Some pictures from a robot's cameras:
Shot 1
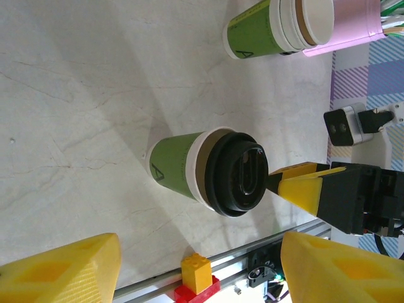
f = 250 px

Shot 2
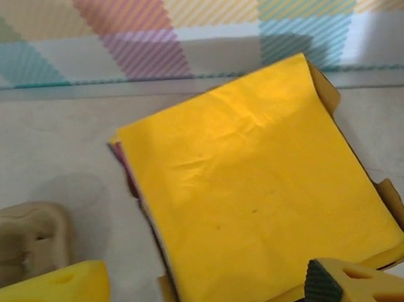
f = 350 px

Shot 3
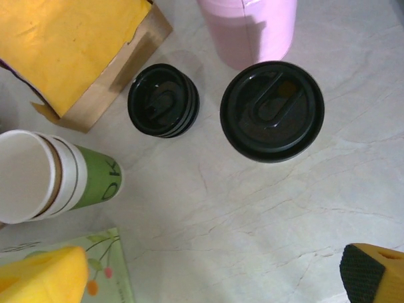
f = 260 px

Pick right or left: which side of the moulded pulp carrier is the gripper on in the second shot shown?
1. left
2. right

2. right

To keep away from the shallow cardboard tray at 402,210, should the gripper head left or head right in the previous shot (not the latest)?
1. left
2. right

1. left

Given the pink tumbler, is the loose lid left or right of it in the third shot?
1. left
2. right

1. left

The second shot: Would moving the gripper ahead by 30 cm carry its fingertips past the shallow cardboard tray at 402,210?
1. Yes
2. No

1. Yes

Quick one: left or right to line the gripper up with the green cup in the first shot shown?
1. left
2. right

2. right

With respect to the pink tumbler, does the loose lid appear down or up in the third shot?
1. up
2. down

2. down

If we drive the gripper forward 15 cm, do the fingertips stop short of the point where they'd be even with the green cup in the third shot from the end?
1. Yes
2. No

1. Yes

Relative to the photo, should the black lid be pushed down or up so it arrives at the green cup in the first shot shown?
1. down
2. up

2. up

